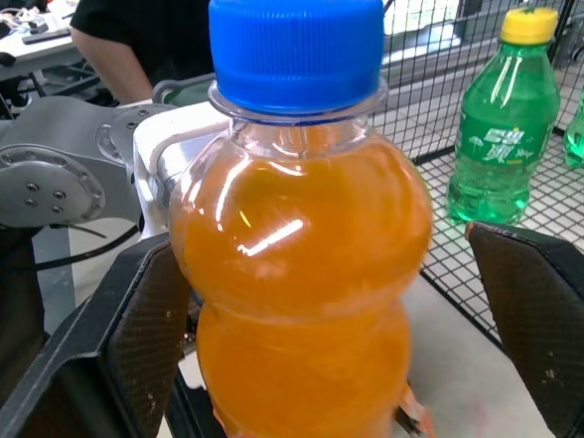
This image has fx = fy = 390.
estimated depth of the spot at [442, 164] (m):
0.40
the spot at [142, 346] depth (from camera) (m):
0.07
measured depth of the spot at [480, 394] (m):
0.21
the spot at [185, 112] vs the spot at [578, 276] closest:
spot at [578, 276]
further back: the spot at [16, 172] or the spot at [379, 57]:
spot at [16, 172]
